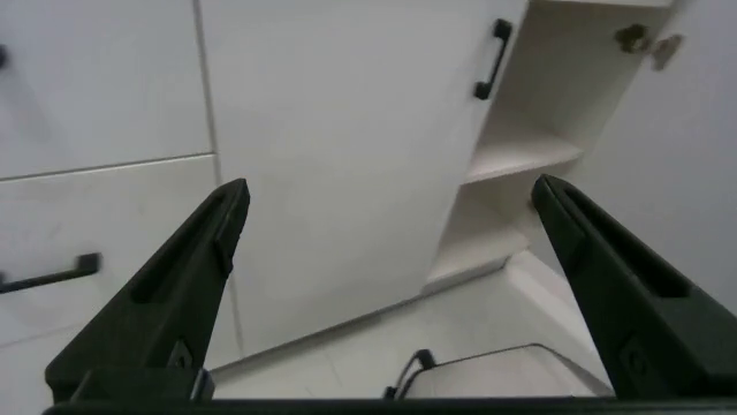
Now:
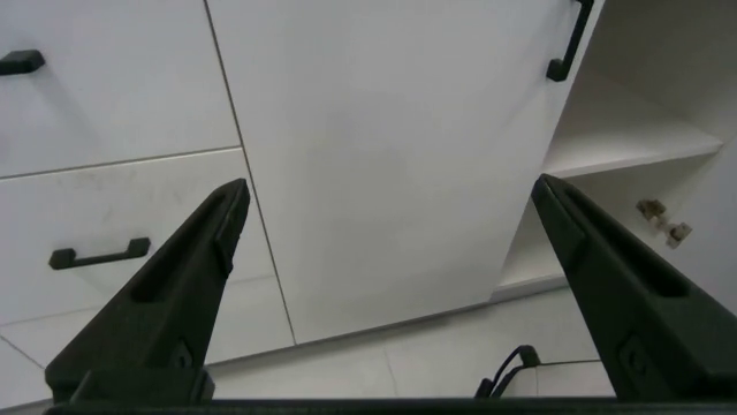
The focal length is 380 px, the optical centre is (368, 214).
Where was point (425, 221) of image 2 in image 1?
[373, 223]
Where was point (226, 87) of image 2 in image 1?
[206, 95]
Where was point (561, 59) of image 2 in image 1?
[485, 82]
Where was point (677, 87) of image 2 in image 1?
[549, 109]
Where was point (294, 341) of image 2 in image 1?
[241, 355]
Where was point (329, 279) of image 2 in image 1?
[284, 285]
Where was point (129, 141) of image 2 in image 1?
[94, 147]
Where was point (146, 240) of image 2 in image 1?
[97, 256]
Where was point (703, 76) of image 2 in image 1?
[566, 102]
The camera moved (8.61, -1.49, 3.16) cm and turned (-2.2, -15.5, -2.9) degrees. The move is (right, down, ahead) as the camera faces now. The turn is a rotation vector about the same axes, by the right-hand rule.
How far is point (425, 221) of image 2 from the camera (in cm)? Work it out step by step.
Same point in image 1: (373, 223)
Lens distortion: small
Corrected for the turn = (373, 223) rotated by (2.2, 15.5, 2.9) degrees = (479, 211)
Shift in x = 479 - 425 = 54 px
Pixels from centre = 479 - 368 = 111 px
Depth = (focal length · move right - pixels from centre · move ahead) / shift = (380 · 8.61 - 111 · 3.16) / 54 = (3271.8 - 350.76) / 54 = 2921.04 / 54 = 54.1 cm
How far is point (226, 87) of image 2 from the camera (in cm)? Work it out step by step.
Same point in image 1: (206, 95)
Lens distortion: small
Corrected for the turn = (206, 95) rotated by (2.2, 15.5, 2.9) degrees = (322, 83)
Shift in x = 322 - 226 = 96 px
Pixels from centre = 322 - 368 = -46 px
Depth = (focal length · move right - pixels from centre · move ahead) / shift = (380 · 8.61 - (-46) · 3.16) / 96 = (3271.8 - (-145.36)) / 96 = 3417.16 / 96 = 35.6 cm
